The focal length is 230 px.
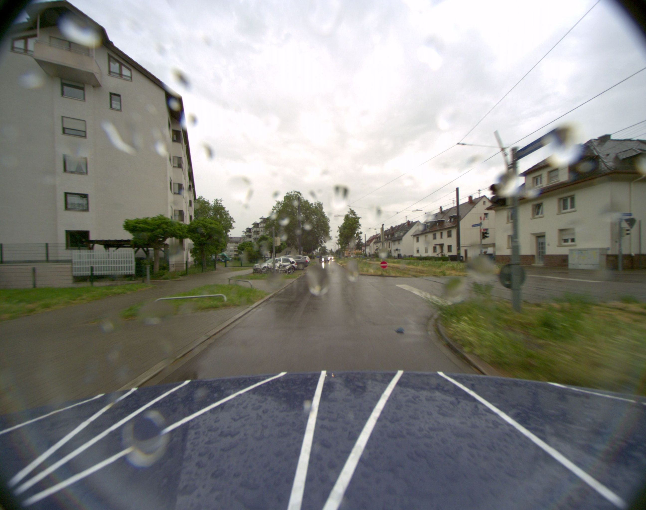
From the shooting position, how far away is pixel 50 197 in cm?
1623

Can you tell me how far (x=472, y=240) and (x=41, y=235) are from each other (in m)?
52.2

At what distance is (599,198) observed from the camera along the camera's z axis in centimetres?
1673

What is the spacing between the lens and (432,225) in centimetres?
5143

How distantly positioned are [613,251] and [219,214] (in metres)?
78.5

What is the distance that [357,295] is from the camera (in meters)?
9.14

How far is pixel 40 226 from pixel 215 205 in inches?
2267

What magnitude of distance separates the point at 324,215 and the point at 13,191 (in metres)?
55.8

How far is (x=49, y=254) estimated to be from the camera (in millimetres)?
16239

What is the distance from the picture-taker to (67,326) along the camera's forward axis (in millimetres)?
5565

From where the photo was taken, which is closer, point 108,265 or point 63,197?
point 108,265

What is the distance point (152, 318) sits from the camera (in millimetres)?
5958

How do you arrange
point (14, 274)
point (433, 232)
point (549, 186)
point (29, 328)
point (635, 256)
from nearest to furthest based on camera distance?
point (29, 328)
point (14, 274)
point (635, 256)
point (549, 186)
point (433, 232)

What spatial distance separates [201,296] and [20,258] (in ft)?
57.9

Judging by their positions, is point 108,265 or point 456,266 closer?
point 108,265

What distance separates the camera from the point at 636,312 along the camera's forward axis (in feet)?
18.8

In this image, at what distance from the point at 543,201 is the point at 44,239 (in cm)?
4076

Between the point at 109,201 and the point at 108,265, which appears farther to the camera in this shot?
the point at 109,201

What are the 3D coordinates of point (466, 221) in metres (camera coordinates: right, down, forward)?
(25.16, -6.33, 40.09)

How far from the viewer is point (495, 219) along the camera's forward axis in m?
40.1

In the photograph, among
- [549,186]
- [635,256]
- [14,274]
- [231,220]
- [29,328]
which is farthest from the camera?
[231,220]

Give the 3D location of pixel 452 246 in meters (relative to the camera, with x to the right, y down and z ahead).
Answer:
(24.32, -2.03, 43.13)

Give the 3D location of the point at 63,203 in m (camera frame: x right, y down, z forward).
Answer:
(-18.79, -3.89, 16.34)
